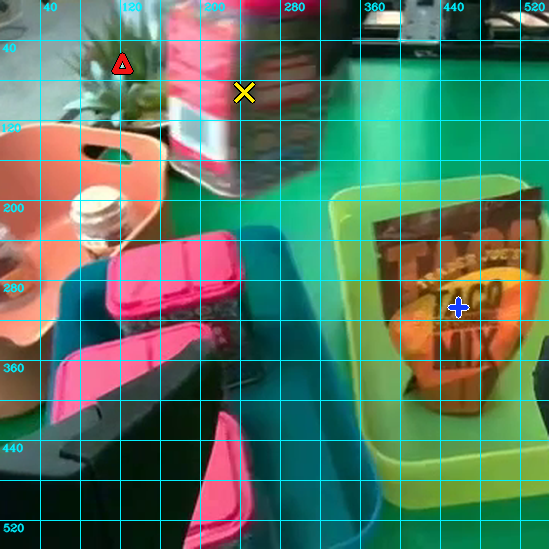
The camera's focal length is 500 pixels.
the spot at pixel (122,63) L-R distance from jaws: 18.0 centimeters to the left
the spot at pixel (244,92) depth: 18.9 centimeters
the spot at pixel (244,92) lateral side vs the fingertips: Left
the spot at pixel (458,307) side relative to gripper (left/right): Right
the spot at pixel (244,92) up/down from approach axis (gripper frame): 5.8 centimeters up
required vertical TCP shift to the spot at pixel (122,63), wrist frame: 8.4 centimeters up
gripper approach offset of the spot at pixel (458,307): 11.3 centimeters
